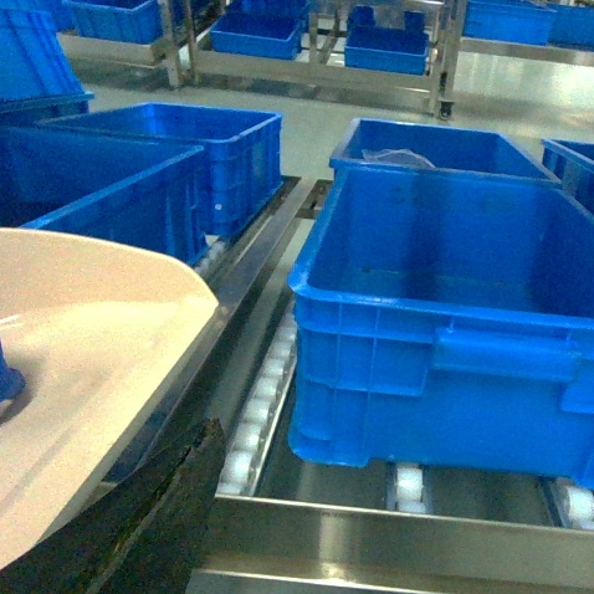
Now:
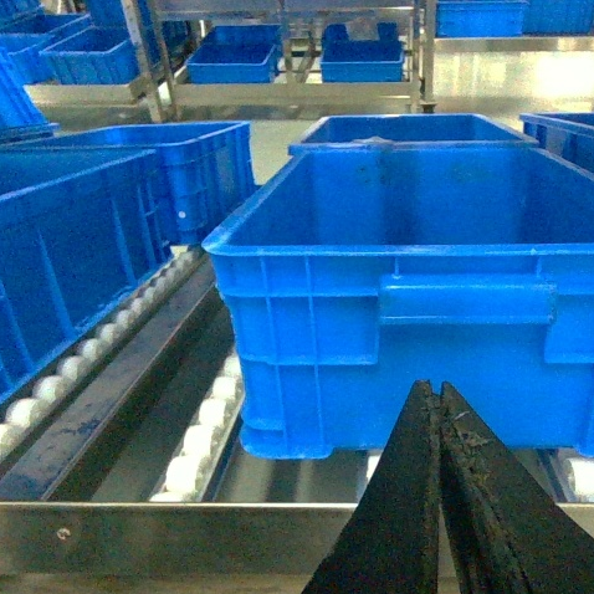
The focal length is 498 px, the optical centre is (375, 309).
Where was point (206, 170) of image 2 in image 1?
[243, 165]
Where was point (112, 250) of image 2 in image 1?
[160, 242]
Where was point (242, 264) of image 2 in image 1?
[322, 305]
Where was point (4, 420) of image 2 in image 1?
hidden
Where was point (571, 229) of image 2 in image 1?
[585, 276]
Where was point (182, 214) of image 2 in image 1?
[218, 206]
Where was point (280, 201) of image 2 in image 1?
[332, 226]
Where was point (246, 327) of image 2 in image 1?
[314, 354]
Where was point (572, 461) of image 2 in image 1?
[568, 489]
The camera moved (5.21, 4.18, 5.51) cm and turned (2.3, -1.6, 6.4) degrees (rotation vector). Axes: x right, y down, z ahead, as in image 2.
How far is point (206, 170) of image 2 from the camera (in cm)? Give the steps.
Same point in image 1: (243, 165)
Lens distortion: small
With the camera's turn undone = (243, 165) rotated by (-2.3, 1.6, -6.4) degrees = (245, 202)
Disparity in x = 245 - 206 = 39 px
Pixels from centre = 245 - 375 = -130 px
Depth = (focal length · move right - pixels from centre · move ahead) / disparity = (498 · 5.21 - (-130) · 5.51) / 39 = (2594.58 - (-716.3)) / 39 = 3310.88 / 39 = 84.9 cm
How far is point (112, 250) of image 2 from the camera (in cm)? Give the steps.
Same point in image 1: (160, 242)
Lens distortion: small
With the camera's turn undone = (160, 242) rotated by (-2.3, 1.6, -6.4) degrees = (172, 286)
Disparity in x = 172 - 112 = 60 px
Pixels from centre = 172 - 375 = -203 px
Depth = (focal length · move right - pixels from centre · move ahead) / disparity = (498 · 5.21 - (-203) · 5.51) / 60 = (2594.58 - (-1118.53)) / 60 = 3713.11 / 60 = 61.9 cm
